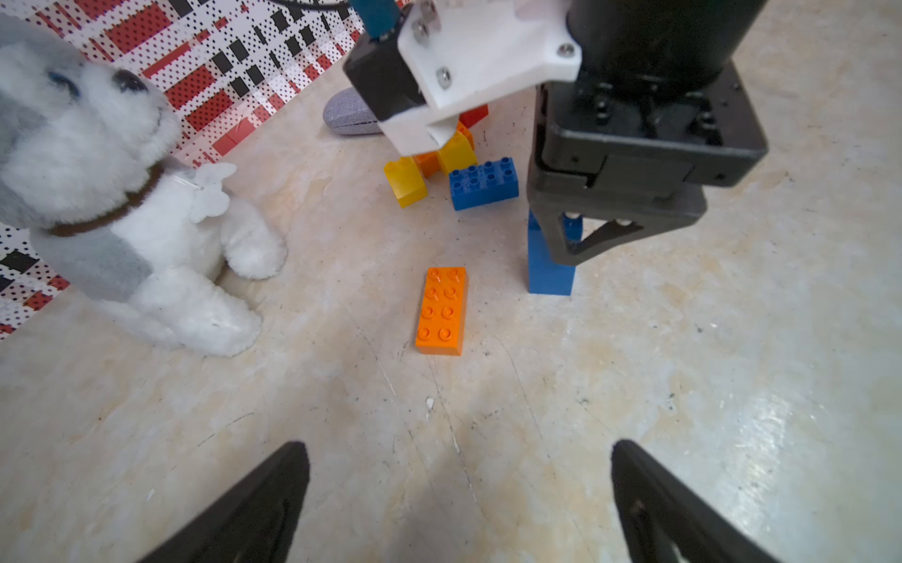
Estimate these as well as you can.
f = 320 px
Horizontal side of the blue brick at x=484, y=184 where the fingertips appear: left
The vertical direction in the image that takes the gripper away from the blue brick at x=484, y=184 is down.
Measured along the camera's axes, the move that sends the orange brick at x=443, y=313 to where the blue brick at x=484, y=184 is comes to 1.4 in right, 4.2 in up and 2.3 in forward.
